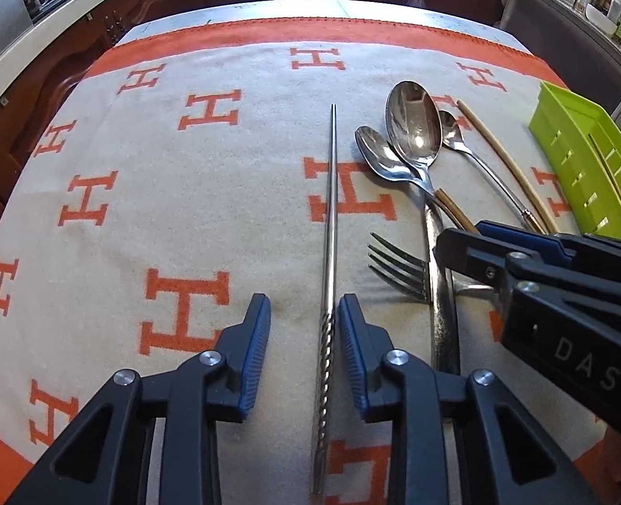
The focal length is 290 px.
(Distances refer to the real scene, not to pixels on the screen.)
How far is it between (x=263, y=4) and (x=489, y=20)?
36.22 inches

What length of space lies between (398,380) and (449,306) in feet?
0.235

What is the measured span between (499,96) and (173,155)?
0.293 m

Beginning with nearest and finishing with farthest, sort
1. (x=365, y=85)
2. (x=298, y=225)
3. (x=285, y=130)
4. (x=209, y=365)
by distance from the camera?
(x=209, y=365)
(x=298, y=225)
(x=285, y=130)
(x=365, y=85)

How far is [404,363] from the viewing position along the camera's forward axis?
0.076 metres

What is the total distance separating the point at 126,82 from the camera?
0.215 metres

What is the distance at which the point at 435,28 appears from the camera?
10.62 inches

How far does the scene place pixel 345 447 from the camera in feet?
0.347

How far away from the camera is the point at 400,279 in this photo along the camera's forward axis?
0.450 ft

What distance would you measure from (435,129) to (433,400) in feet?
0.523

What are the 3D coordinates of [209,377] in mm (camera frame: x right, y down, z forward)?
(-27, 35, 72)

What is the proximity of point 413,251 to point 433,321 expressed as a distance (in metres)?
0.038

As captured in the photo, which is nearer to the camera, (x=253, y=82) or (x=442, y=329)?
(x=442, y=329)

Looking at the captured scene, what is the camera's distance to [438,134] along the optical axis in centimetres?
16.3

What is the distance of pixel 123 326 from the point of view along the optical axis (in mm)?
124

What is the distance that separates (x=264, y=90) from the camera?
198 millimetres

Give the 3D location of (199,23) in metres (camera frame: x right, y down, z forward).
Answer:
(-0.148, -0.297, 0.278)

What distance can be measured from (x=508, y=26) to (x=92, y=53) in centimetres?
117.0

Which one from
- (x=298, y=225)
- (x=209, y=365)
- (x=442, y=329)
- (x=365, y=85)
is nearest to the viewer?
(x=209, y=365)

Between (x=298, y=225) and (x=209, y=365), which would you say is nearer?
(x=209, y=365)

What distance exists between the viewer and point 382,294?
5.31 inches

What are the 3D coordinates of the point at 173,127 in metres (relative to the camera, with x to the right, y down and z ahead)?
(-0.100, -0.089, 0.182)
